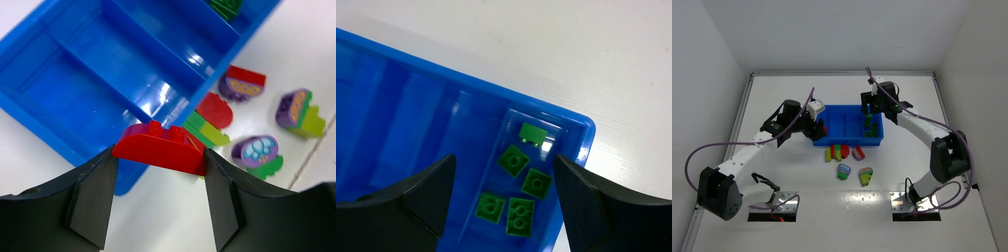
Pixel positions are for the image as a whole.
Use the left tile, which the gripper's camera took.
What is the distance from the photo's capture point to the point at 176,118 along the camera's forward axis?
0.764ft

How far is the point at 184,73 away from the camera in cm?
28.0

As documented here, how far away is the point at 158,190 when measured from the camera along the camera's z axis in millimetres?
303

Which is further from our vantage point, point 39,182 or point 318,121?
point 318,121

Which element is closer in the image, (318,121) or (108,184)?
(108,184)

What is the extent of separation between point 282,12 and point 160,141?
376 mm

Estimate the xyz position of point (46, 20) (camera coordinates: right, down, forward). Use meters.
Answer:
(-0.138, -0.118, 0.229)

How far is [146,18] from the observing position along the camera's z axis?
1.030ft

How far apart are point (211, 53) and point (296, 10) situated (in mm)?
189

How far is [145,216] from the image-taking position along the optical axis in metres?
0.297

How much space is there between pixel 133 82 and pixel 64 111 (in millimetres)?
106

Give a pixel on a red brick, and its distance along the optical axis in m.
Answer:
(157,146), 0.129 m

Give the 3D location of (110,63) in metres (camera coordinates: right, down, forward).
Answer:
(-0.087, -0.092, 0.300)

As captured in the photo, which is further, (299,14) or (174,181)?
(299,14)

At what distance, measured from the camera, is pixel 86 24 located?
295 mm

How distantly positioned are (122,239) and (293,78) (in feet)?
1.245

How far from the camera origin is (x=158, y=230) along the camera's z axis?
0.979 ft

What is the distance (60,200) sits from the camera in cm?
7.0
